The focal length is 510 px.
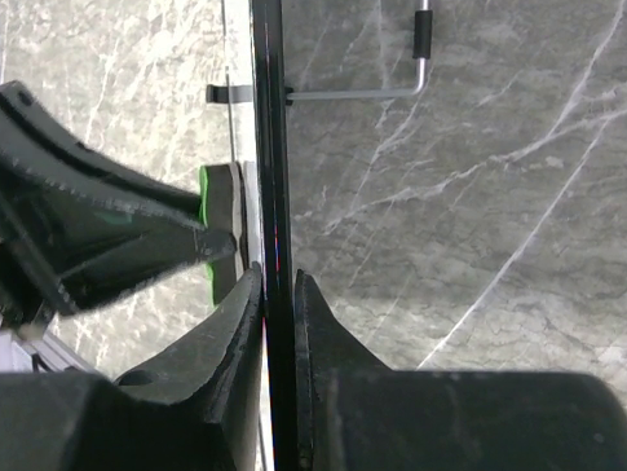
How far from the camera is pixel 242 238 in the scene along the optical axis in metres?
0.25

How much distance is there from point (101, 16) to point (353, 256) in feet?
1.17

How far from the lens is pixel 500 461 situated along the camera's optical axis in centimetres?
3.1

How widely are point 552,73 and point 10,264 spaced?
0.27m

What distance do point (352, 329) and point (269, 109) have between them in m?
0.30

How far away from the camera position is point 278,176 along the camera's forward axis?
0.10 metres

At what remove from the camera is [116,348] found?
61.6 centimetres

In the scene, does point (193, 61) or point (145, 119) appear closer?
point (193, 61)

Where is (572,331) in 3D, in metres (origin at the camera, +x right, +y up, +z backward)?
(0.142, -0.053, -0.284)

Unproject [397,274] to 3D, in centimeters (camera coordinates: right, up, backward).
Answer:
(5.6, -2.6, -34.5)

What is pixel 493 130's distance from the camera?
28.5cm

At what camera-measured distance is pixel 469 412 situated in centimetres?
3.3

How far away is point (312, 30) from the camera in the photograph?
0.34 metres

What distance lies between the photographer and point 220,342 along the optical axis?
0.09 metres

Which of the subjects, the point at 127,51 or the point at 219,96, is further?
the point at 127,51

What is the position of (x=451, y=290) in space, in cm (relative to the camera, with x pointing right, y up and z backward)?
(8.7, -3.4, -32.3)

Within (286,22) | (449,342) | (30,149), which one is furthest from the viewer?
(286,22)

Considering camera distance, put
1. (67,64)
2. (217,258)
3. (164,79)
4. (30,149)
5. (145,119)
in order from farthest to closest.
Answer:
(67,64) > (145,119) > (164,79) > (217,258) > (30,149)

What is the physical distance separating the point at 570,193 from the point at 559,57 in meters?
0.07

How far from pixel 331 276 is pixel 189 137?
182 mm

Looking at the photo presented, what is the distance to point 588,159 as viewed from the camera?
0.851 feet

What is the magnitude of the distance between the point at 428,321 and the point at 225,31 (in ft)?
0.88

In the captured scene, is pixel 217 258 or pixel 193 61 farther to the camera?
pixel 193 61
